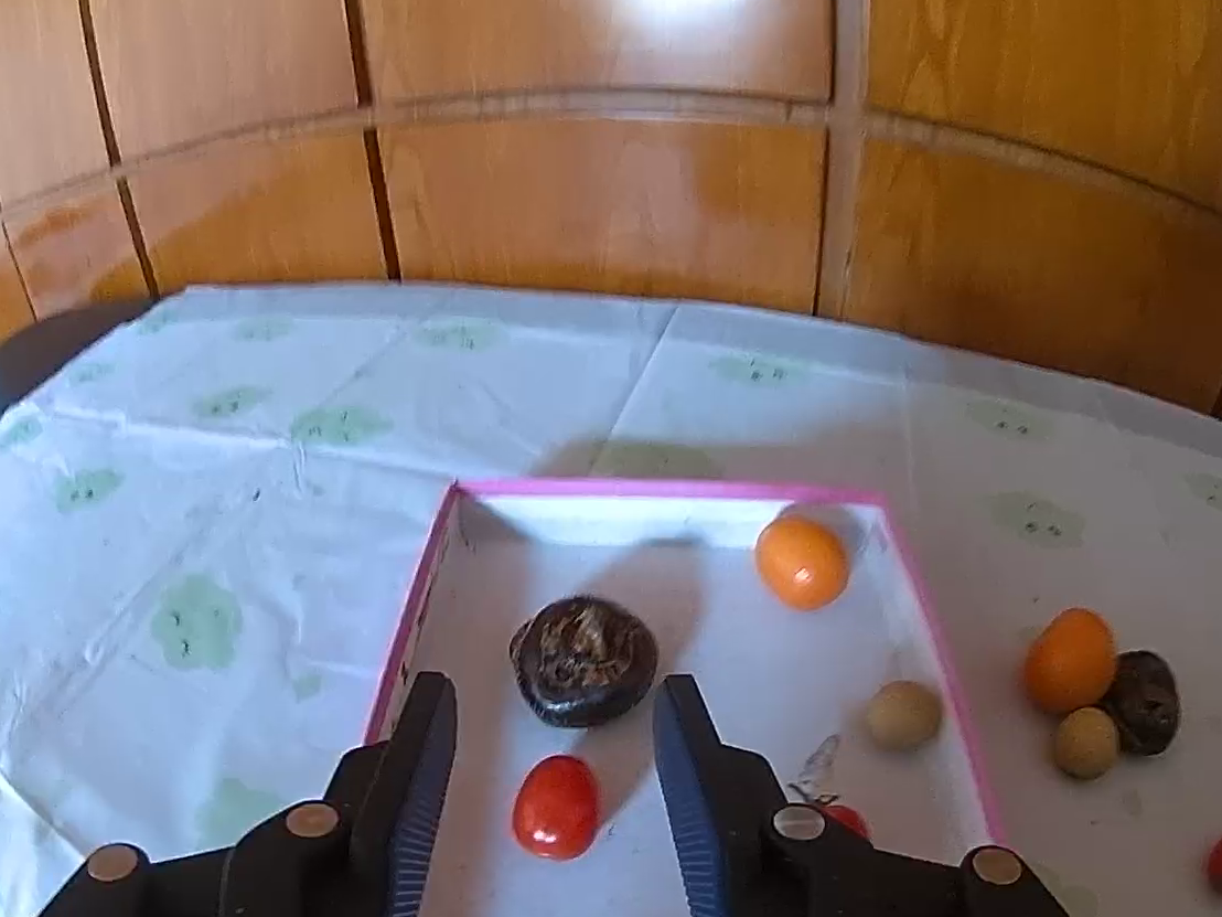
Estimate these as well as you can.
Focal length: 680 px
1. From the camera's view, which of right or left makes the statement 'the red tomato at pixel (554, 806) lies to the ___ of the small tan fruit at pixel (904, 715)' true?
left
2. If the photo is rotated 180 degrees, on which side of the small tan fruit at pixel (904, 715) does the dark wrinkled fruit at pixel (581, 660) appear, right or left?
right
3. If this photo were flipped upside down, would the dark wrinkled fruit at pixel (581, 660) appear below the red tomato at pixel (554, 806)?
yes
